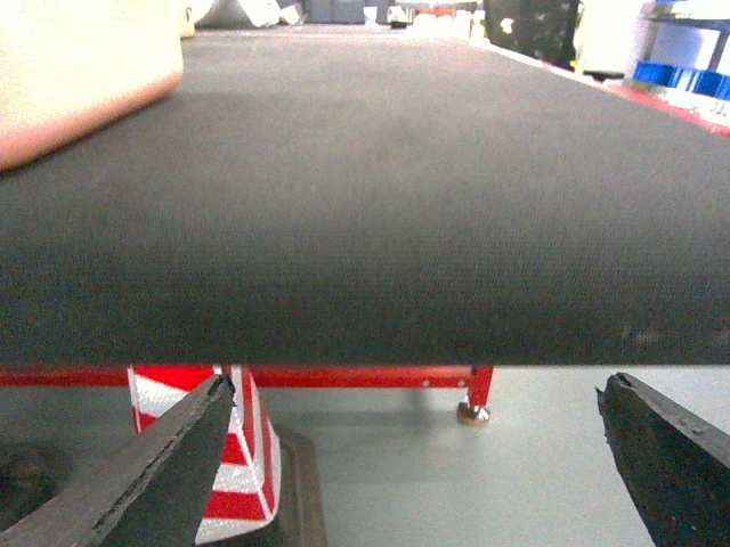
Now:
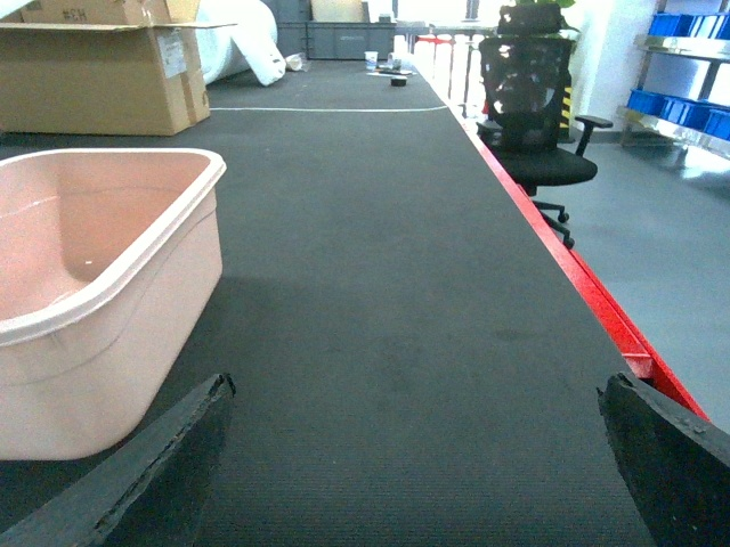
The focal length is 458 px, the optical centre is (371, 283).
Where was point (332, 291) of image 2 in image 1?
[319, 98]
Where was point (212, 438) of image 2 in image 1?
on the gripper
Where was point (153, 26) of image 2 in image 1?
out of view
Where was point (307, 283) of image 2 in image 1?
[288, 95]
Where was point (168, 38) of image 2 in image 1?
out of view
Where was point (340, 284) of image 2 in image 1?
[329, 95]
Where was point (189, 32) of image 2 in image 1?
out of view
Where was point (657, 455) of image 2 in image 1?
on the gripper
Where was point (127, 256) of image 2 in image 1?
out of view
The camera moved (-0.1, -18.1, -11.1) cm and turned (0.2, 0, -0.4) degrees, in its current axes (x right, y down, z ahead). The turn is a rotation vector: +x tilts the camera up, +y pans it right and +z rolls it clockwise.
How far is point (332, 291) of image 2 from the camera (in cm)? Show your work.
Match in image 1: (319, 98)
Lens distortion: small
Without the rotation = (319, 98) rotated by (-0.2, 0, 0.4) degrees = (320, 99)
Shift in y = 99 - 291 = -192 px
Pixels from centre = 99 - 283 = -184 px
Depth = (focal length × move down - pixels from centre × move ahead) / shift = (458 × (-18.1) - (-184) × (-11.1)) / (-192) = (-8289.8 - 2042.4) / (-192) = -10332.2 / (-192) = 53.8 cm
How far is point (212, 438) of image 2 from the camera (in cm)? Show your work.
Match in image 1: it moves with the camera, so can't triangulate
Estimated depth ≈ 9.3 cm
